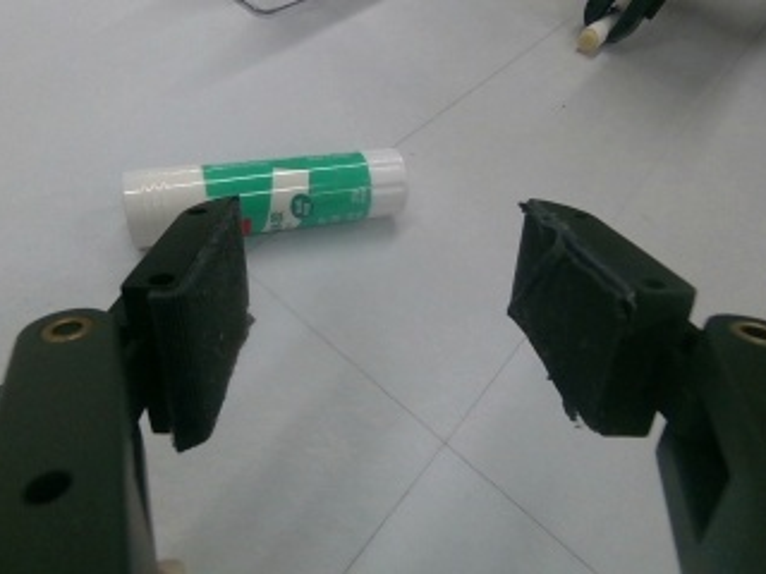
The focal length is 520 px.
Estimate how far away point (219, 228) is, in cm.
9.8
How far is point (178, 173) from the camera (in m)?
0.171
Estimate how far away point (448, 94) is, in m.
0.255
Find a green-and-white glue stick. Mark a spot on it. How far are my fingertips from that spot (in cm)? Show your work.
Where the fingertips would meet: pixel (370, 264), depth ≈ 10.8 cm
Green-and-white glue stick: pixel (317, 190), depth ≈ 17.8 cm
Forward = object depth − fingertip depth = 17.8 − 10.8 = 7.0 cm
Right of the fingertips ≈ -1.5 cm
Down from the fingertips ≈ -2.9 cm
Total distance = √(forward² + right² + down²) = √(7.0² + (-1.5)² + (-2.9)²) = 7.7 cm
